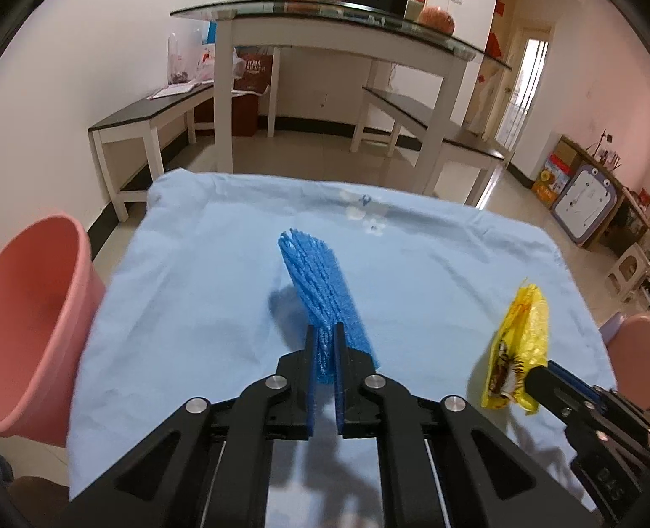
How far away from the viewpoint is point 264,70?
1.24m

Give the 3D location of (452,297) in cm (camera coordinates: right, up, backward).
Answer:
(10.7, -2.8, -19.8)

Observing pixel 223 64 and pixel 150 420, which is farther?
pixel 223 64

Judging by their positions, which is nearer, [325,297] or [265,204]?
[325,297]

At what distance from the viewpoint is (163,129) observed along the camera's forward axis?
1.09 metres

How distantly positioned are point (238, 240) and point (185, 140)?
163.9 cm

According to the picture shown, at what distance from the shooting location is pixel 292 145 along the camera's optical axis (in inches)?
59.32

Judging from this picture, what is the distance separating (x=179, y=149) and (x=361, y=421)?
1.73 metres

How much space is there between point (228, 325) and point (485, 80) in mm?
3684

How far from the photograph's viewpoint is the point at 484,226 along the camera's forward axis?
26.4 cm

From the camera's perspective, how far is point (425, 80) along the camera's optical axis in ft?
4.59

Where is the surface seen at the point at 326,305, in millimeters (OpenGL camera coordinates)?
(1, -21, -131)

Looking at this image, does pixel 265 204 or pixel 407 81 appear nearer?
pixel 265 204

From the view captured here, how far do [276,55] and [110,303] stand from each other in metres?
1.64

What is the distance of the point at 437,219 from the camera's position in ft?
0.83

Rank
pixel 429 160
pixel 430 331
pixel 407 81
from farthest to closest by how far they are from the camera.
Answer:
pixel 407 81
pixel 429 160
pixel 430 331

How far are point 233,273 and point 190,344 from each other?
0.204 feet

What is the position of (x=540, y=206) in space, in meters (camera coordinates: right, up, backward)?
(2.077, 0.553, -1.802)

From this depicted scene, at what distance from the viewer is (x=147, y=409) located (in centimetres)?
10.5

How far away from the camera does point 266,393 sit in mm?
73

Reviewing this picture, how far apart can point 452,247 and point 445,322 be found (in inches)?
3.63

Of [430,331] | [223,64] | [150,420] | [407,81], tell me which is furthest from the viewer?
[407,81]

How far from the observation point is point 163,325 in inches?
5.58
